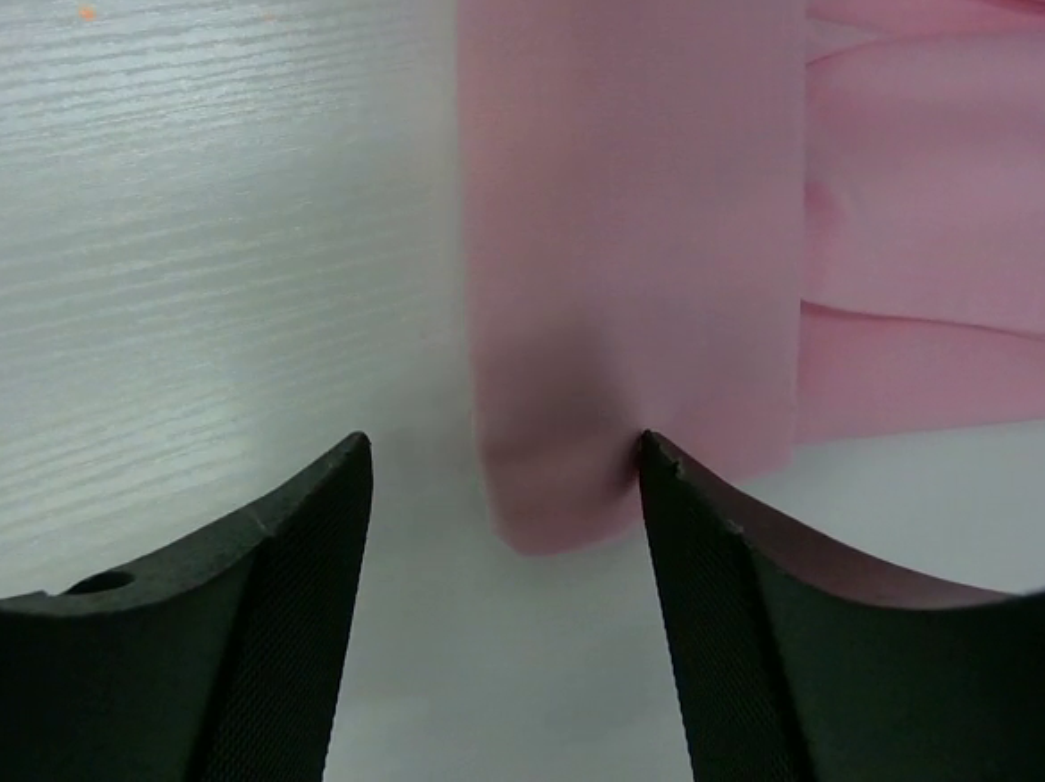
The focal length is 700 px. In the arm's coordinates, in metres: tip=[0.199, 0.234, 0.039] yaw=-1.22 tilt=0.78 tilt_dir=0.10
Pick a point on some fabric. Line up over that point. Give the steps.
Fabric: pixel (774, 161)
Going straight down, the gripper lands at: (476, 425)
Offset right in the image ≈ 0.077 m
Offset up in the image ≈ 0.067 m
Image right, in the arm's axes = (cos(yaw), sin(yaw)) = (cos(-1.22), sin(-1.22)) = (0.344, -0.939)
Image up, in the arm's axes = (-sin(yaw), cos(yaw)) = (0.939, 0.344)
Move = offset right × image right + offset up × image up = 0.077 × (0.344, -0.939) + 0.067 × (0.939, 0.344) = (0.089, -0.049) m
Goal = tip + move = (0.199, 0.234) + (0.089, -0.049) = (0.288, 0.185) m
Length of the move = √(0.089² + (-0.049)²) = 0.102 m
Already lined up (within 0.02 m)? 0.102 ≥ 0.02, so no
